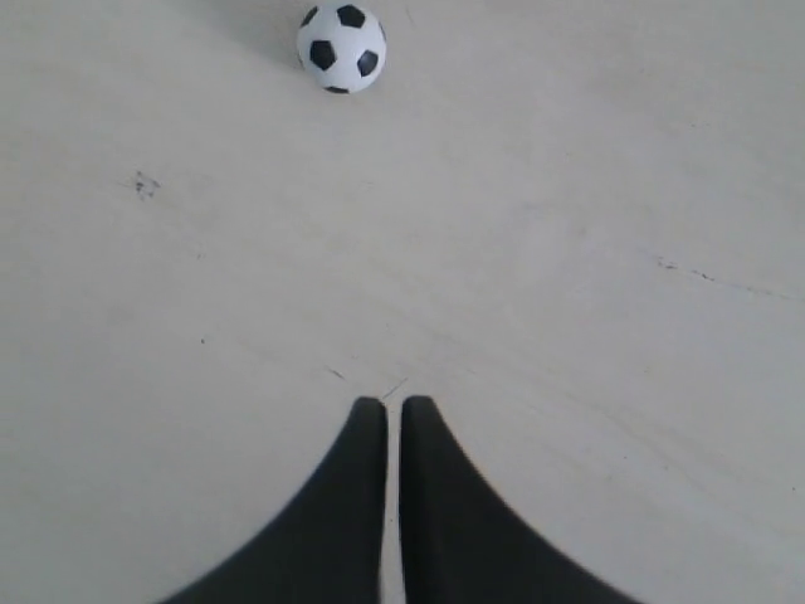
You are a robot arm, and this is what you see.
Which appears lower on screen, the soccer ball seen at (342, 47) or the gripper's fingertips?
the gripper's fingertips
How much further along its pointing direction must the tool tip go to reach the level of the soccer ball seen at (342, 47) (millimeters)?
149 mm
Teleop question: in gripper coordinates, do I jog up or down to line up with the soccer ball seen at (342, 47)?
up
